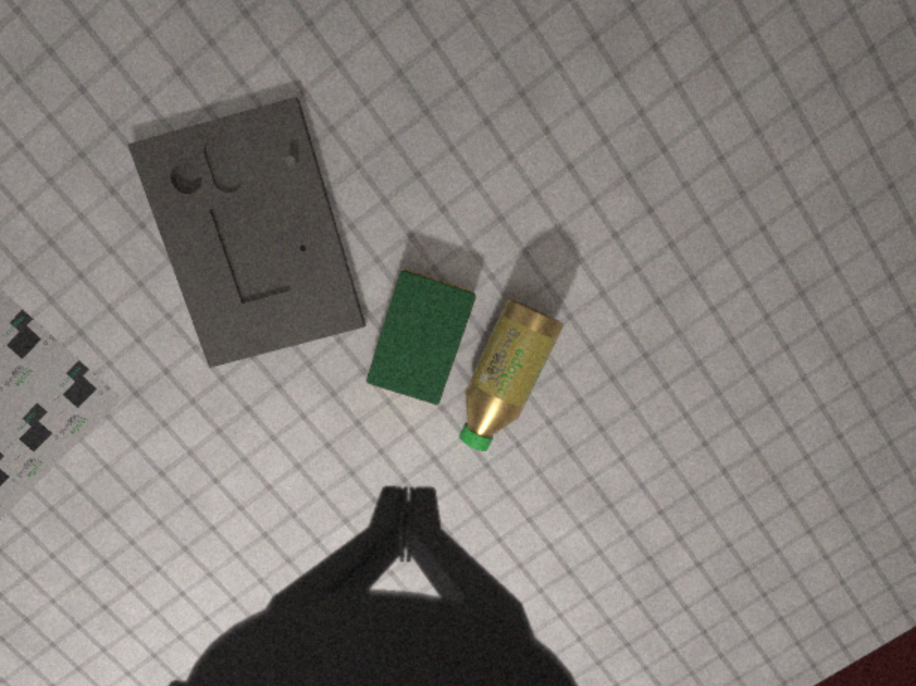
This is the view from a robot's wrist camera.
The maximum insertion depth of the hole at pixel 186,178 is 0.4 in.
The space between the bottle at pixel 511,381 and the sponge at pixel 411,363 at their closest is 0.8 in.
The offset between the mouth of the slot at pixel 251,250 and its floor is 0.2 in.
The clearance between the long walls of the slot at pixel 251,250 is 1.9 in.
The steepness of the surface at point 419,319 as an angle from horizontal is 0°.
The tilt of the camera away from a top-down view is 12°.
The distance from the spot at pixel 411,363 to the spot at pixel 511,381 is 3.6 in.
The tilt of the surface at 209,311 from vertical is 90°.
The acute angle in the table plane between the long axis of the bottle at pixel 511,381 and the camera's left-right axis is 66°.
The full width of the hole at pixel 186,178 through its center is 1.1 in.
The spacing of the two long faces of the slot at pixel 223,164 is 1.0 in.
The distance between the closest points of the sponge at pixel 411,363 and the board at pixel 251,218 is 0.7 in.
